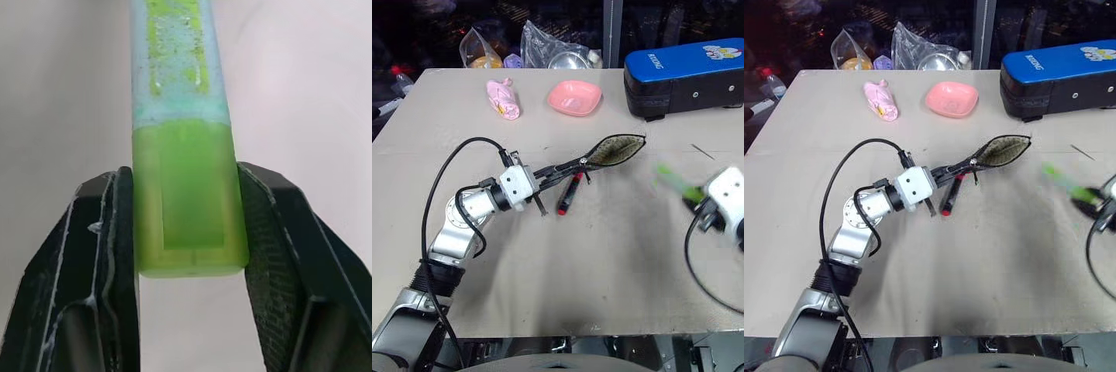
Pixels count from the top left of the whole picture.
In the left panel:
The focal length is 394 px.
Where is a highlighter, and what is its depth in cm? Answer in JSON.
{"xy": [180, 109], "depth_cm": 9.4}
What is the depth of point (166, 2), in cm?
11.2
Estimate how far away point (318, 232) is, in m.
0.065
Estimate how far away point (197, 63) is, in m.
0.101
